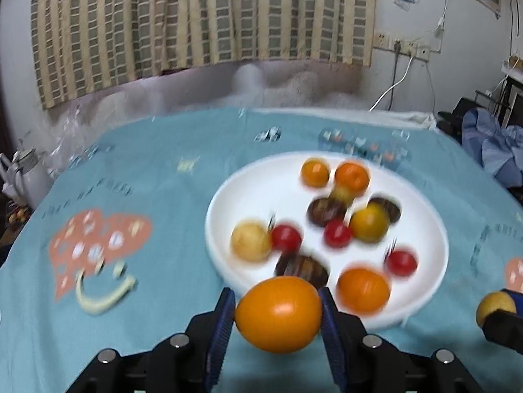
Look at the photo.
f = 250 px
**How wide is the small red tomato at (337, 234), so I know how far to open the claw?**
~2.9 cm

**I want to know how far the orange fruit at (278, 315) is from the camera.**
~9.4 cm

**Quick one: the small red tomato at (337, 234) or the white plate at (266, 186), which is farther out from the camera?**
the white plate

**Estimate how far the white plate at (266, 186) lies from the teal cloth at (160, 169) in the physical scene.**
~17.4 cm

